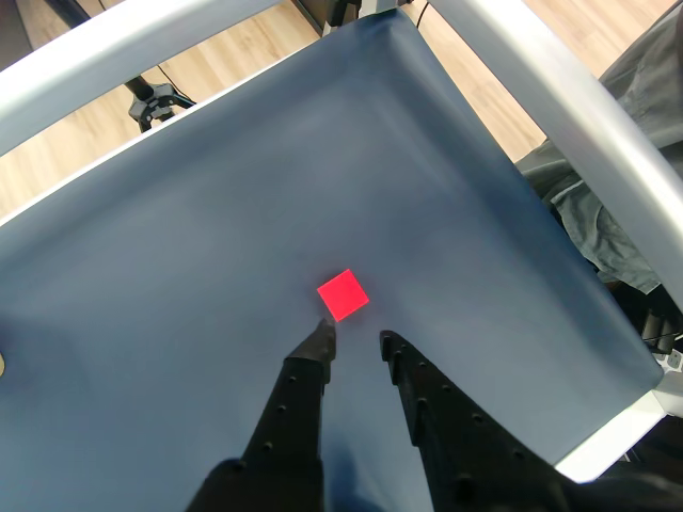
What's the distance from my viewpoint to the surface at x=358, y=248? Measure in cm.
I'd estimate 18.1 cm.
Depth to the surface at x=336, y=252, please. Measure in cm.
Somewhere near 18.0 cm.
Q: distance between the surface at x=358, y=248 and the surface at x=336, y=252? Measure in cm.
Estimated: 1.5 cm.
